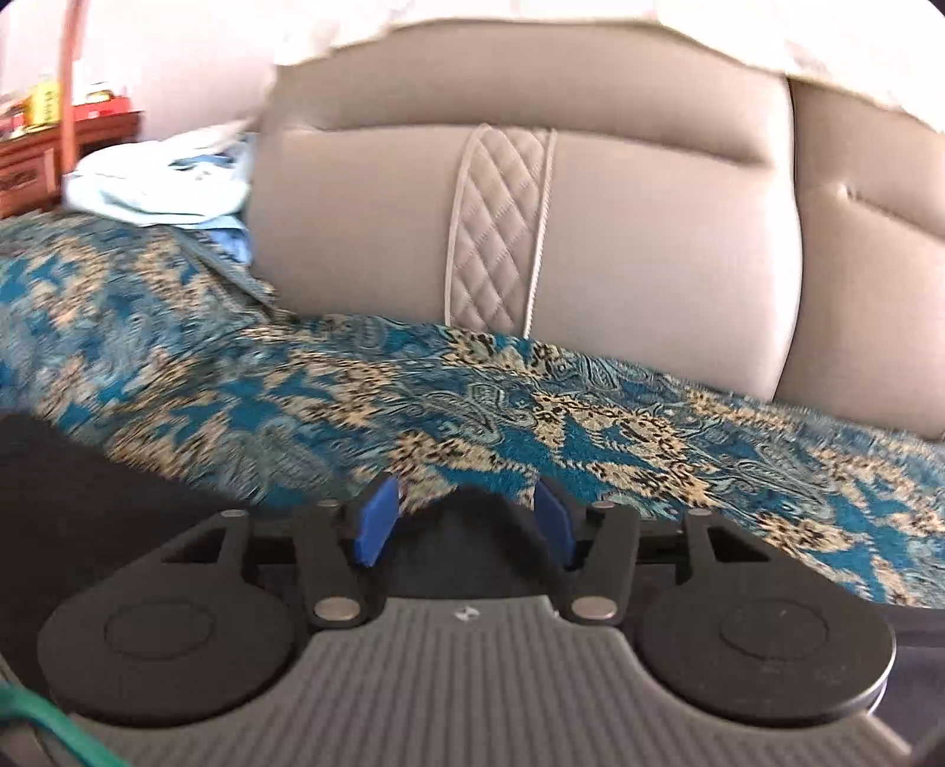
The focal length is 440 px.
Please work out how wide the quilted strip is. I need it in centimeters. Answer in a sentence. Answer: The span of the quilted strip from edge to edge is 9.3 cm.
The quilted strip is how far from the camera? I need it in centimeters. Answer in a sentence. Answer: The camera's distance to the quilted strip comes out to 40.3 cm.
